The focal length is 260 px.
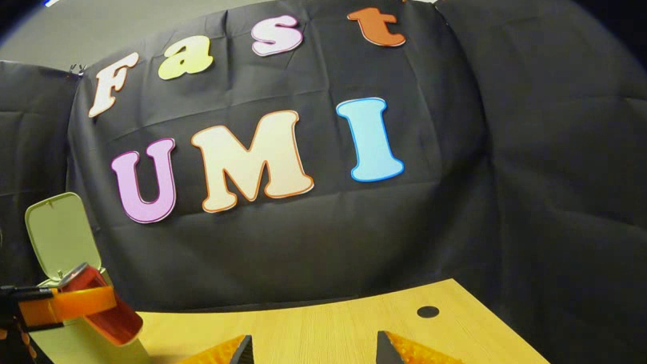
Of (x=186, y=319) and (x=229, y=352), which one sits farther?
(x=186, y=319)

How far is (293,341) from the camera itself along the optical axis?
47.8 cm

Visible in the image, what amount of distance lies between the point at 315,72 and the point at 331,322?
860 millimetres

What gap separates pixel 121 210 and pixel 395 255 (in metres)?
0.992

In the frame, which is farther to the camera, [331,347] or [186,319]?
[186,319]

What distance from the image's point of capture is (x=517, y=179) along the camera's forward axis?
70.1 centimetres

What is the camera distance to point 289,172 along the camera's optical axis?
2.574 feet

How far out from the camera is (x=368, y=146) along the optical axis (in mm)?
795

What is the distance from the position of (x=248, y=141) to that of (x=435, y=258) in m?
0.728

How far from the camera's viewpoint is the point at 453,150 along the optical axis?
0.796m

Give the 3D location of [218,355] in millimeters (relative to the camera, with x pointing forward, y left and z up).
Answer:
(96, 53, -95)

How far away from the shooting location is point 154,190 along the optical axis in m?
0.780

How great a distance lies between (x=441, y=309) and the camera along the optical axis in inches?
20.54

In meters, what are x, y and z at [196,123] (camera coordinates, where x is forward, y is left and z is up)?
(0.815, 0.420, 0.250)

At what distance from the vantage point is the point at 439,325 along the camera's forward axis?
45.4 cm

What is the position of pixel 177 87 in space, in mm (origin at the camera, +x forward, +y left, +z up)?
(838, 524, 445)

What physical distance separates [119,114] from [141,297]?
2.795 ft

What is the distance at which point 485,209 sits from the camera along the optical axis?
786mm

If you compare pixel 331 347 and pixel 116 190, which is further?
pixel 116 190

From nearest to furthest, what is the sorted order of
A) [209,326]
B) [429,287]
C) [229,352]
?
[229,352] → [209,326] → [429,287]

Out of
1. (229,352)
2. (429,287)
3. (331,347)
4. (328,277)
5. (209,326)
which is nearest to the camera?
(229,352)

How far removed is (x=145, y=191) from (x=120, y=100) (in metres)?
0.525

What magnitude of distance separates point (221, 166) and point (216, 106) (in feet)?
0.834
